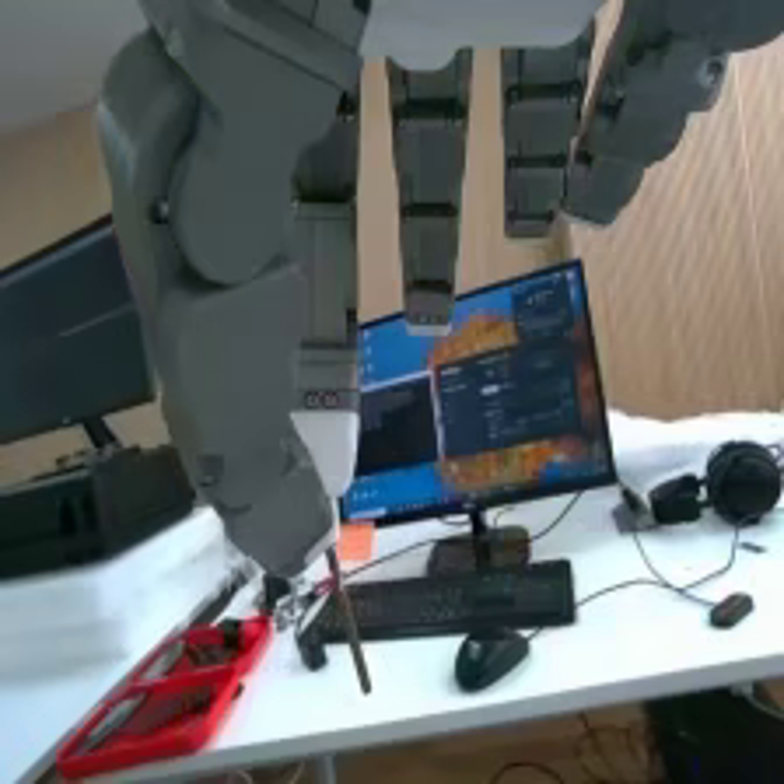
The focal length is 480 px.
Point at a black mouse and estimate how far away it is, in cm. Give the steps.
Pixel: (484, 656)
Endpoints: (456, 680), (516, 632)
Size in the image = √((516 − 456)² + (680 − 632)²) = 77 px
True size ≈ 9.5 cm
Depth = focal length × true size / size in the image = 480 × 9.5 / 77 = 59.2 cm
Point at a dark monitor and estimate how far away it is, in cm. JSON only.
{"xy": [71, 351], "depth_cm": 112.3}
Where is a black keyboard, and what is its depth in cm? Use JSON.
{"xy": [533, 593], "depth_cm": 74.7}
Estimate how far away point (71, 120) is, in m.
2.837
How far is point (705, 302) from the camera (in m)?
2.294
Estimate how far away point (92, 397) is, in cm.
110.6
